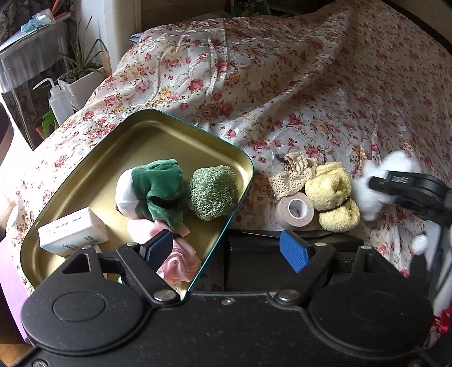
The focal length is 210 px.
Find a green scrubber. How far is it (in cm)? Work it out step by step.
Pixel: (212, 187)
Edges: (209, 167), (215, 217)
Size in the image = sqrt((215 - 209)^2 + (217 - 167)^2) = 50 px
Actual size: about 5.6 cm
Depth = focal length * actual size / size in the image = 210 * 5.6 / 50 = 23.5 cm
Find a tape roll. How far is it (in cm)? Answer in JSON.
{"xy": [294, 209], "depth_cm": 27.2}
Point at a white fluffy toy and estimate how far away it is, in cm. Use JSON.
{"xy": [369, 200], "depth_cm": 24.5}
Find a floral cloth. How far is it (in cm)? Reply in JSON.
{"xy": [347, 82], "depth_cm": 48.4}
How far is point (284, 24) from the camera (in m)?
0.50
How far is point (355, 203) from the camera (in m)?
0.24
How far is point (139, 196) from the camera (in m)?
0.21
